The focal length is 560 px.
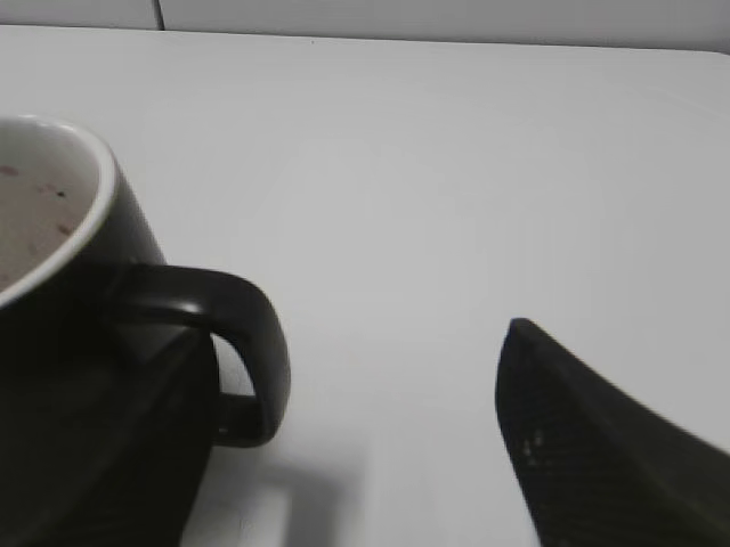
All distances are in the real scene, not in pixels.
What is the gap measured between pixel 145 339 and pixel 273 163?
15.8 cm

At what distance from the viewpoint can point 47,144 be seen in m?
0.138

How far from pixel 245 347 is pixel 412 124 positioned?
8.15 inches

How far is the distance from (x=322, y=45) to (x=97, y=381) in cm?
29.8

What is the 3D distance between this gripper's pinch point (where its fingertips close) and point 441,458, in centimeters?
5.7

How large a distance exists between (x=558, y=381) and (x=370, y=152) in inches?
7.77

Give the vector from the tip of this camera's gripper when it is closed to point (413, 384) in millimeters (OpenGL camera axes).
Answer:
(16, -17, -58)

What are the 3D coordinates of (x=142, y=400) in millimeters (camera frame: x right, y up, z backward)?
(-35, -23, -87)

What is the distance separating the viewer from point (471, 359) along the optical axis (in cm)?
18.6

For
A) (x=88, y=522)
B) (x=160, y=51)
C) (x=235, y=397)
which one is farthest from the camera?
(x=160, y=51)

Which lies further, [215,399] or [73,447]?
[215,399]

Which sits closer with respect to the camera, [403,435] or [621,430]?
[621,430]

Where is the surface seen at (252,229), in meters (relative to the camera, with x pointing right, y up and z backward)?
(-0.048, 0.010, -0.233)

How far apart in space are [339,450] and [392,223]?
103 millimetres

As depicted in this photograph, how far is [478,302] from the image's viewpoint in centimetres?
20.4

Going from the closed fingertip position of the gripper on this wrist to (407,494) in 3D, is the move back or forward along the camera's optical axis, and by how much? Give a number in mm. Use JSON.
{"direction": "forward", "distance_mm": 33}

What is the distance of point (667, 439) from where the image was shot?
0.077 meters

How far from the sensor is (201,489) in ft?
0.511

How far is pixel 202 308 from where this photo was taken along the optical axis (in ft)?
0.356

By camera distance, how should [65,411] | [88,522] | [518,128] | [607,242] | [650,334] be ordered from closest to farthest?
[88,522] → [65,411] → [650,334] → [607,242] → [518,128]

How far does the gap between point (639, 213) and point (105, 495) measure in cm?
23.1

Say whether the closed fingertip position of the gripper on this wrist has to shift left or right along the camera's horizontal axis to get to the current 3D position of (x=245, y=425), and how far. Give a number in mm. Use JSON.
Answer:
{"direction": "left", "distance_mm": 28}

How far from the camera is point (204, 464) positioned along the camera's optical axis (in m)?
0.111

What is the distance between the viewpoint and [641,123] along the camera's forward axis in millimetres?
292

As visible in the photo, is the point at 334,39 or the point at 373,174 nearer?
the point at 373,174

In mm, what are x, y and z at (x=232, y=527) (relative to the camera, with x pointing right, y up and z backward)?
(-36, -72, -148)

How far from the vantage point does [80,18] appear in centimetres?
38.8
